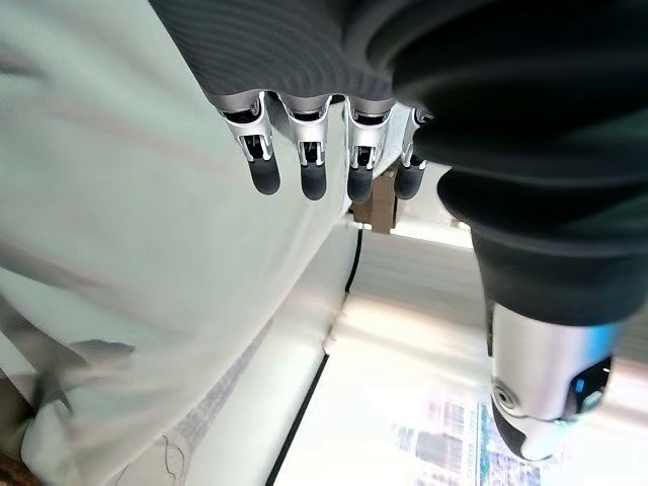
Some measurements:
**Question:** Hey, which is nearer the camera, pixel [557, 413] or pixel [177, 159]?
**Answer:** pixel [557, 413]

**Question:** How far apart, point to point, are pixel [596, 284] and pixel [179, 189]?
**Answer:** 29.8 centimeters

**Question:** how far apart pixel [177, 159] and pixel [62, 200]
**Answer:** 8.6 centimeters

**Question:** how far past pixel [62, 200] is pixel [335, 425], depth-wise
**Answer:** 156.0 centimeters

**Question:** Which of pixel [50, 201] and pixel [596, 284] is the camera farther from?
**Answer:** pixel [50, 201]

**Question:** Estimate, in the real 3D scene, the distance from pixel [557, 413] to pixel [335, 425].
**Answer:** 188.3 centimeters

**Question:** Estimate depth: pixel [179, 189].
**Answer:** 28.6 centimeters

